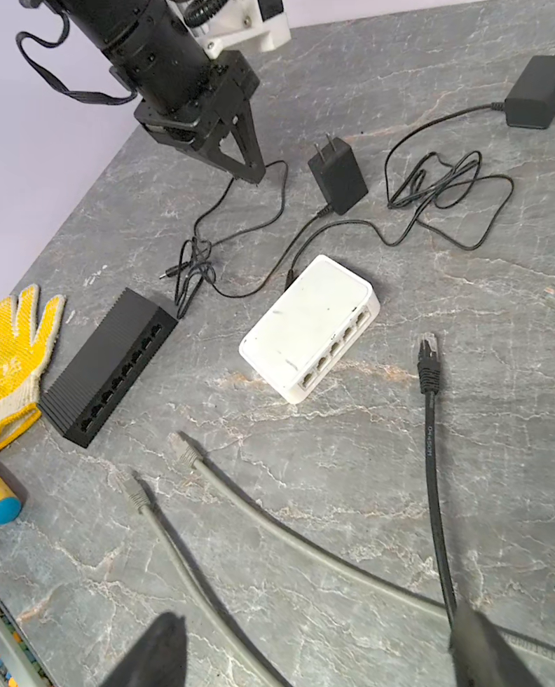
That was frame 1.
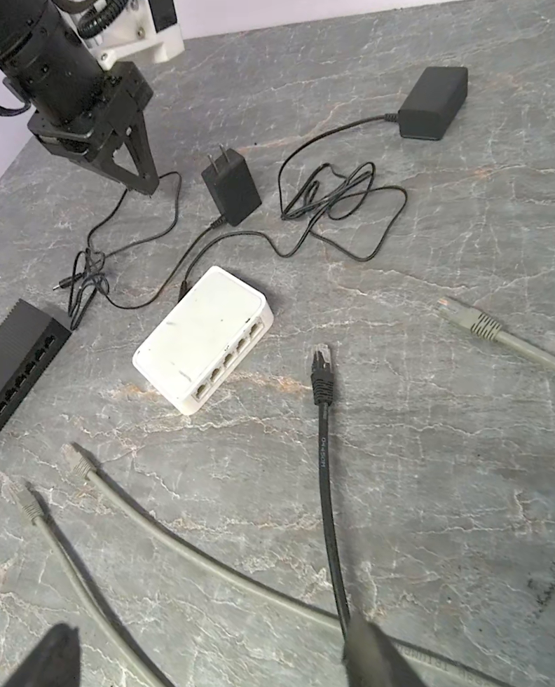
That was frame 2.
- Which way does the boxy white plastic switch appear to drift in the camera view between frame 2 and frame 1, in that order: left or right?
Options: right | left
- right
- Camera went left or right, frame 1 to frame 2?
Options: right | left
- right
